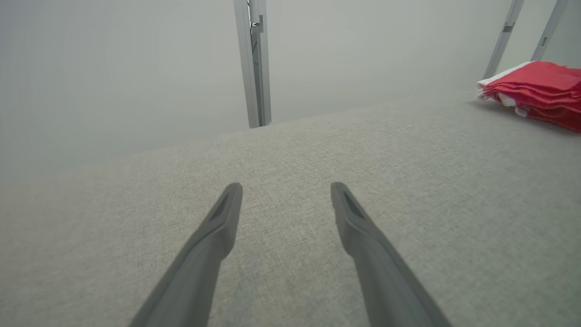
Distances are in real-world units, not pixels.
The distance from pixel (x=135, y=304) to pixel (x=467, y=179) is 238 mm.
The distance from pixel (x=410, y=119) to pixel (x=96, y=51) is 572 mm.
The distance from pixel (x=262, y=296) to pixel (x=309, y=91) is 625 mm.
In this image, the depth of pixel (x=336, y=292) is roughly 106 mm.
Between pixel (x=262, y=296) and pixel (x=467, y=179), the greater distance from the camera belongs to pixel (x=467, y=179).
